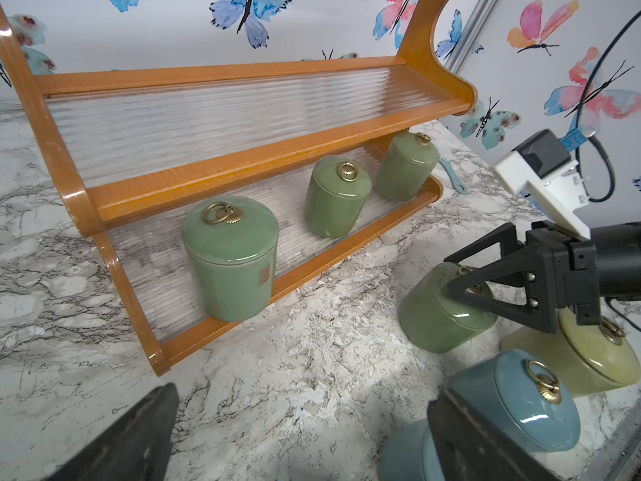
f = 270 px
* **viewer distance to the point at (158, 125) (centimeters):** 20.5
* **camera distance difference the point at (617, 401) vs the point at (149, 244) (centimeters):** 6.4
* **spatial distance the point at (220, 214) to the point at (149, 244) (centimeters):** 14.8
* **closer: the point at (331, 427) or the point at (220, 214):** point at (220, 214)
